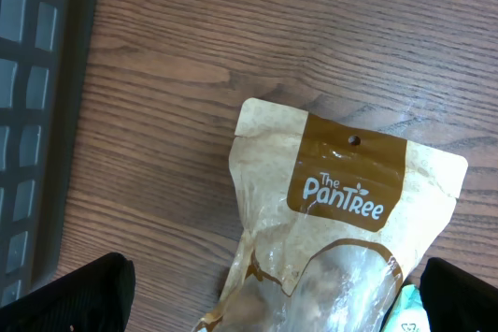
Robot, how far forward along the approach axis is the brown PanTree pouch from your fingertips? A rough figure will do.
=> around 86 mm
Does aligning the hand with the brown PanTree pouch involve moving right? Reply YES or NO.
=> YES
